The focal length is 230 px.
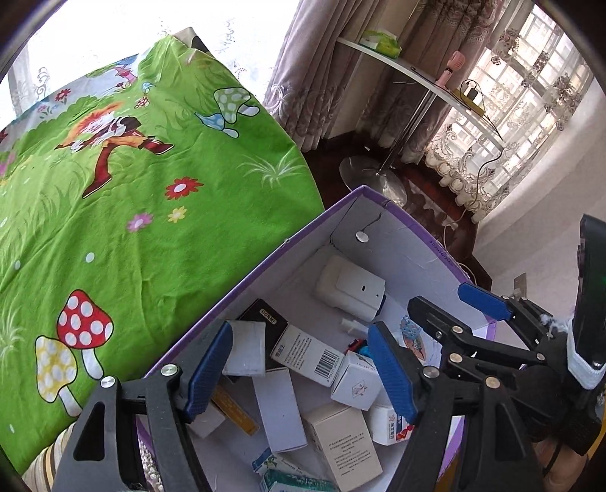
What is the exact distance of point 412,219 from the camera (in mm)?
232

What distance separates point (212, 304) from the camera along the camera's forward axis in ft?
0.510

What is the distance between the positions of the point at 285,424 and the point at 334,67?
105.9 centimetres

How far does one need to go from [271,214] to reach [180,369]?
151mm

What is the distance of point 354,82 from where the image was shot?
2.889 feet

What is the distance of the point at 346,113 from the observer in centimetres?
110.1

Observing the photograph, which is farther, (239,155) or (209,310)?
(239,155)

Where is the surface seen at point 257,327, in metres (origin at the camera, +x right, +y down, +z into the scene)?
(-0.032, 0.051, 0.177)

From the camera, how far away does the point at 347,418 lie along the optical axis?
183mm

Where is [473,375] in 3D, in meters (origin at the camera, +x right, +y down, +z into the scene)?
(0.075, 0.049, 0.070)

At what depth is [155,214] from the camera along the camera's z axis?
0.565ft

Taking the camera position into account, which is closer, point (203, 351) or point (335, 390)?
point (203, 351)

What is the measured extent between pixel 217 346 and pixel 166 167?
0.649ft

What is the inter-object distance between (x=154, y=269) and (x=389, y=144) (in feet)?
4.980

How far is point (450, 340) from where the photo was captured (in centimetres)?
10.3

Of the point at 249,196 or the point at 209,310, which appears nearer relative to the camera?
the point at 209,310

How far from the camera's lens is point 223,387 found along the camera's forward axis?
0.198 metres

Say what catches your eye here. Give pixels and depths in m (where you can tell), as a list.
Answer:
- black box (269, 320)
- barcoded medicine box (309, 354): 0.216 m
- purple-rimmed cardboard box (265, 257): 0.180 m
